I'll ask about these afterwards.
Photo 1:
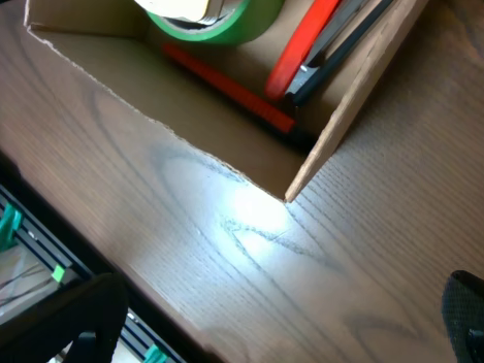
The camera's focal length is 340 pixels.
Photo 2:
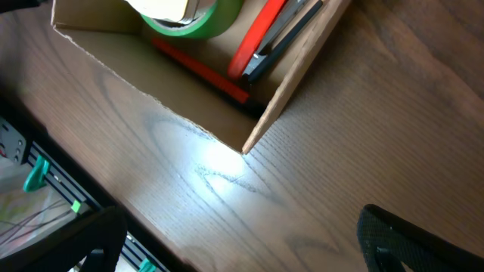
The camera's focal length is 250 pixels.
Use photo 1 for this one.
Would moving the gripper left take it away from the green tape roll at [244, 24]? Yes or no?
No.
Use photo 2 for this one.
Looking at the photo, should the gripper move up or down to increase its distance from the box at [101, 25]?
Down.
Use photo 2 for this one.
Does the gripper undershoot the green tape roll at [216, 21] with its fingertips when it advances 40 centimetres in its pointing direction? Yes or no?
No.
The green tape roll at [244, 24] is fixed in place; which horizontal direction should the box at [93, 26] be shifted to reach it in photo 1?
Right.
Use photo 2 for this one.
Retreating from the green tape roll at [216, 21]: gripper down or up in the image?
Down.
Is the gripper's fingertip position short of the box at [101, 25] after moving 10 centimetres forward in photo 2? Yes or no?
Yes.
